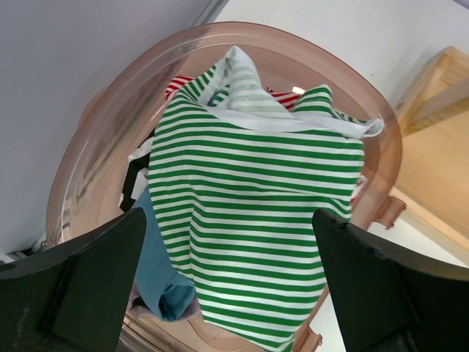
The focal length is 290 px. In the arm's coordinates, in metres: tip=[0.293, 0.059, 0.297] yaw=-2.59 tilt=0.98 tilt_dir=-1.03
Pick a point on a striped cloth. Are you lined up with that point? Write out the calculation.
Striped cloth: pixel (237, 191)
Spot straight below the gripper: (231, 214)
Offset right in the picture ≈ 0.004 m
Offset up in the picture ≈ 0.020 m
Picture right, in the arm's axes = (cos(yaw), sin(yaw)) = (cos(-2.59), sin(-2.59)) = (-0.852, -0.524)
Picture up, in the arm's axes = (-sin(yaw), cos(yaw)) = (0.524, -0.852)
Move = offset right × picture right + offset up × picture up = 0.004 × (-0.852, -0.524) + 0.020 × (0.524, -0.852) = (0.007, -0.019) m
Goal = tip + move = (0.293, 0.059) + (0.007, -0.019) = (0.300, 0.040) m
Length of the move = √(0.007² + (-0.019)²) = 0.02025 m
Lined up (within 0.02 m)? 0.02025 ≥ 0.02, so no
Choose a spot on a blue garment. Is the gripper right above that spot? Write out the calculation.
Blue garment: pixel (166, 292)
Spot straight below the gripper: (231, 214)
Offset right in the picture ≈ -0.080 m
Offset up in the picture ≈ -0.100 m
Picture right, in the arm's axes = (cos(yaw), sin(yaw)) = (cos(-2.59), sin(-2.59)) = (-0.852, -0.524)
Picture up, in the arm's axes = (-sin(yaw), cos(yaw)) = (0.524, -0.852)
Move = offset right × picture right + offset up × picture up = -0.080 × (-0.852, -0.524) + (-0.100) × (0.524, -0.852) = (0.016, 0.127) m
Goal = tip + move = (0.293, 0.059) + (0.016, 0.127) = (0.309, 0.186) m
Length of the move = √(0.016² + 0.127²) = 0.128 m
Lined up (within 0.02 m)? 0.128 ≥ 0.02, so no
